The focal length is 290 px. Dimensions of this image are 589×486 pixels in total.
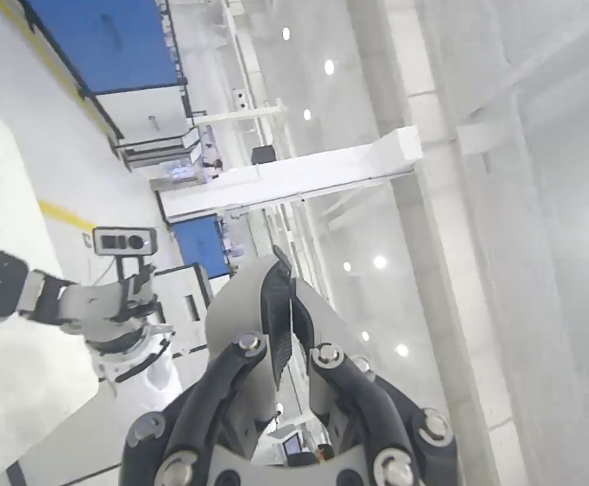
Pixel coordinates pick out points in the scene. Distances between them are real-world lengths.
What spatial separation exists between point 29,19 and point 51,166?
0.817 meters

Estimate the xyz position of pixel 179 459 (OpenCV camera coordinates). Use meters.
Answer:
(-0.023, 0.044, 0.054)

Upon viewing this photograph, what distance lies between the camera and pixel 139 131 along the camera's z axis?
2707 millimetres

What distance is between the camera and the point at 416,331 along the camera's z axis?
3658mm

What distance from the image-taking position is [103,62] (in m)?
1.986

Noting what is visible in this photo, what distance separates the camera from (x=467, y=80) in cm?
293.2

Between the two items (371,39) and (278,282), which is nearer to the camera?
(278,282)

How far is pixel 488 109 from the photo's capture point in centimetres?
286.7

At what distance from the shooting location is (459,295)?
3.064 meters

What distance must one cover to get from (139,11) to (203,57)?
8.663 feet

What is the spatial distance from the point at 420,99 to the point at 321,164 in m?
1.178

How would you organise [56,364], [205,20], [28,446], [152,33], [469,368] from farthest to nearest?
1. [205,20]
2. [469,368]
3. [152,33]
4. [56,364]
5. [28,446]

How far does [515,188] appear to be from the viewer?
2.761 metres

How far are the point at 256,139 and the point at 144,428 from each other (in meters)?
4.844

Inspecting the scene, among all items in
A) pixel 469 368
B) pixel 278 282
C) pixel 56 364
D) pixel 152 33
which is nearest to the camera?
pixel 278 282

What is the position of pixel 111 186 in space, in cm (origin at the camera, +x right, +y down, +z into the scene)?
(-150.2, -44.3, 231.5)

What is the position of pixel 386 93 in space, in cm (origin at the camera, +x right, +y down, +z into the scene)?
(104.4, -169.3, 351.3)

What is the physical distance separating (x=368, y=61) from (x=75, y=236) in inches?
140.57

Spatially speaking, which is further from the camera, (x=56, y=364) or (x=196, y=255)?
(x=196, y=255)

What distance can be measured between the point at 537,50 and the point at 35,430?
348.5 centimetres

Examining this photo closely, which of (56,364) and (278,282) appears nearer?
(278,282)

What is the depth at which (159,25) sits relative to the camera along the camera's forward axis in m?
1.885

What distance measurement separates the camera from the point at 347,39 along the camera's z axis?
3616mm
